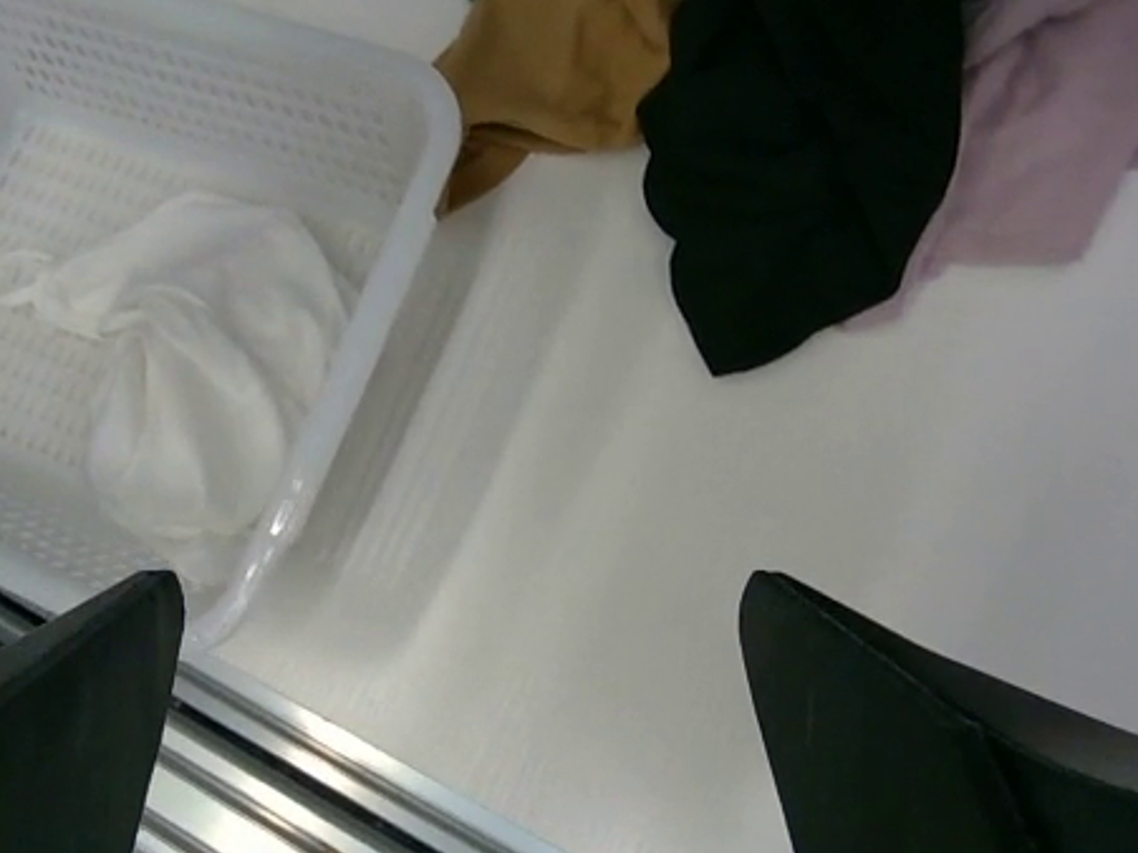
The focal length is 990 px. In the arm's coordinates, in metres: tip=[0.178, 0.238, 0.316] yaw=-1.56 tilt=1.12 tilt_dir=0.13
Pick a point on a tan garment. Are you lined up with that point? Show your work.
Tan garment: at (556, 54)
Where the gripper would land, going straight down: (639, 670)
Offset right in the picture ≈ -0.021 m
Offset up in the picture ≈ 0.289 m
Picture right, in the arm's axes = (cos(yaw), sin(yaw)) = (cos(-1.56), sin(-1.56)) = (0.011, -1.000)
Picture up, in the arm's axes = (-sin(yaw), cos(yaw)) = (1.000, 0.011)
Move = offset right × picture right + offset up × picture up = -0.021 × (0.011, -1.000) + 0.289 × (1.000, 0.011) = (0.289, 0.024) m
Target = tip + move = (0.178, 0.238) + (0.289, 0.024) = (0.467, 0.262) m
Distance to move = √(0.289² + 0.024²) = 0.290 m
Lined up (within 0.02 m)? 0.290 ≥ 0.02, so no
